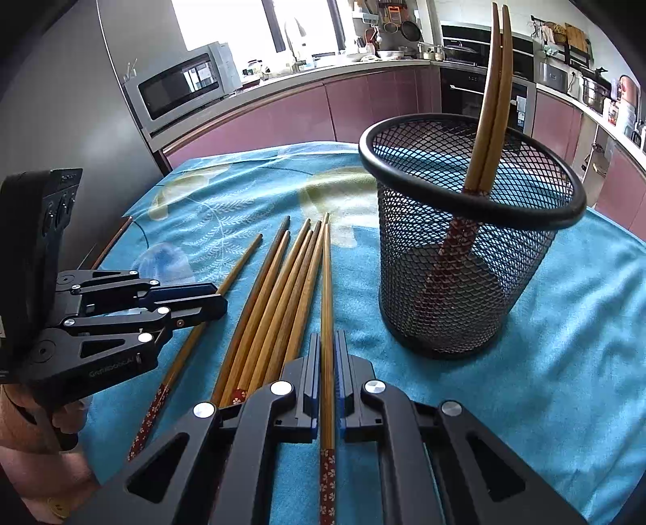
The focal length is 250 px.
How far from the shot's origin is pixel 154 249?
24.6 cm

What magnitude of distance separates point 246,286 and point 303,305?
0.053 m

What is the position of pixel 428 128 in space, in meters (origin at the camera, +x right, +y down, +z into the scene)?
(0.052, -0.075, 0.098)

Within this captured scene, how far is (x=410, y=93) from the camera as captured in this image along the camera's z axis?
4.386 ft

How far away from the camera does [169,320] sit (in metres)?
0.121

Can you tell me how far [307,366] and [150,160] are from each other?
0.651m

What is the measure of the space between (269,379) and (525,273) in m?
0.130

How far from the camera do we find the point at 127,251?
0.873ft

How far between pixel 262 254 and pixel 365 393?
150 millimetres

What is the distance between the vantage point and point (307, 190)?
236mm

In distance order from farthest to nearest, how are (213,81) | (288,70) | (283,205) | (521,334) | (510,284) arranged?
(288,70)
(213,81)
(283,205)
(521,334)
(510,284)

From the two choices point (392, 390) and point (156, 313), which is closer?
point (392, 390)

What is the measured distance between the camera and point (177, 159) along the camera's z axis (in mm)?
573

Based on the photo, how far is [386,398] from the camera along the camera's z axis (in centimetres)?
7.2

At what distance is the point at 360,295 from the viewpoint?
155mm

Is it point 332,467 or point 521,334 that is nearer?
point 332,467

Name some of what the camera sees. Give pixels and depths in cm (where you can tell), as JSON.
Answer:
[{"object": "microwave", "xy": [186, 85]}, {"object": "cup", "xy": [468, 250], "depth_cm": 6.5}]

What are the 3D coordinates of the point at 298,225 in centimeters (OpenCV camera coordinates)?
(-2.3, -4.7, 21.1)
